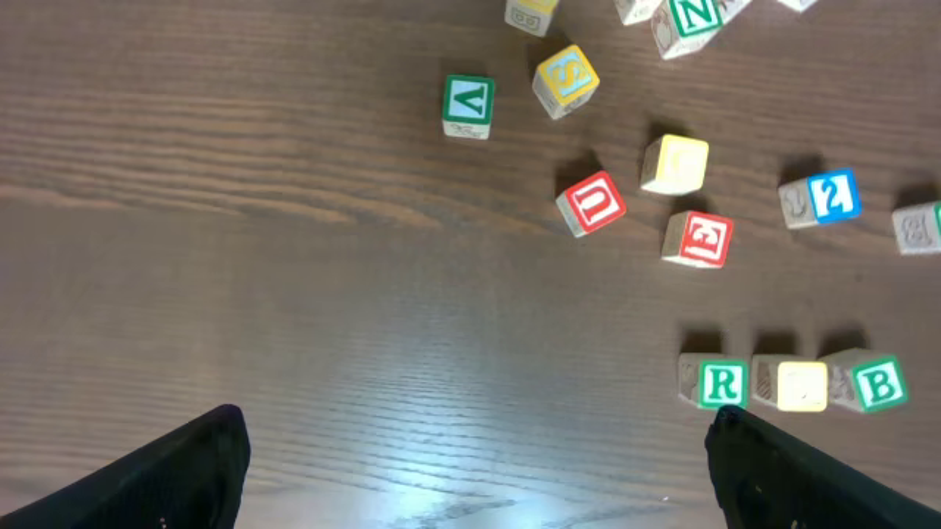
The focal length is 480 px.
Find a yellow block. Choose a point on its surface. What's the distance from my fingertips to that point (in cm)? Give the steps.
Where the fingertips would meet: pixel (469, 434), depth: about 9.5 cm
Yellow block: pixel (802, 376), depth: about 29.2 cm
Forward = object depth - fingertip depth = 29.2 - 9.5 = 19.7 cm
Right of the fingertips: about 20.4 cm
Down from the fingertips: about 3.5 cm
Distance = sqrt(forward^2 + right^2 + down^2) = sqrt(19.7^2 + 20.4^2 + 3.5^2) = 28.6 cm
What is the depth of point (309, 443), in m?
0.319
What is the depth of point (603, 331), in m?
0.323
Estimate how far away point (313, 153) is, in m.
0.324
